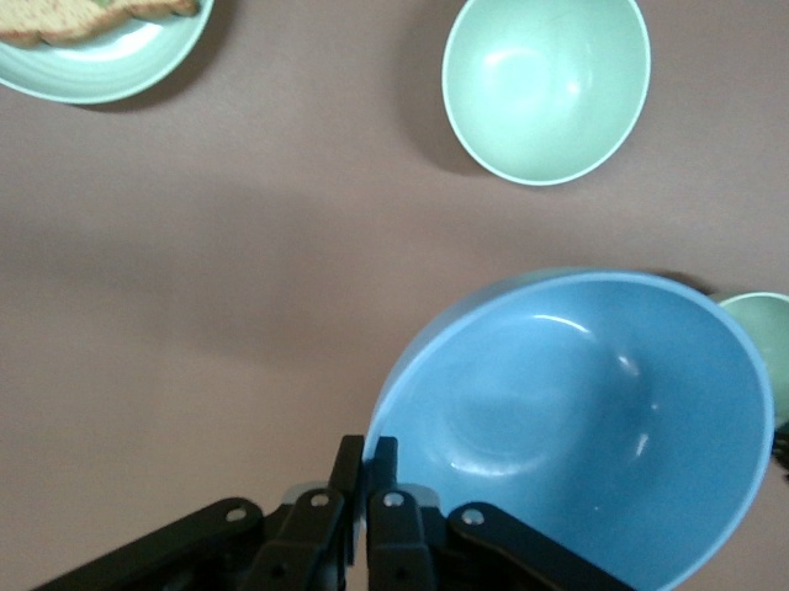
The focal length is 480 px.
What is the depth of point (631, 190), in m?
0.381
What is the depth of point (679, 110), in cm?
36.6
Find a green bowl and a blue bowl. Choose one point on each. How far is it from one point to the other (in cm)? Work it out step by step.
Green bowl: at (546, 76), depth ≈ 34.5 cm
Blue bowl: at (593, 403), depth ≈ 19.5 cm
Difference across the image ≈ 20.7 cm
Depth difference = 34.5 − 19.5 = 15.0 cm
Straight-line distance = √(difference across the image² + depth difference²) = √(20.7² + 15.0²) = 25.6 cm
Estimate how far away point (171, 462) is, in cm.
42.1
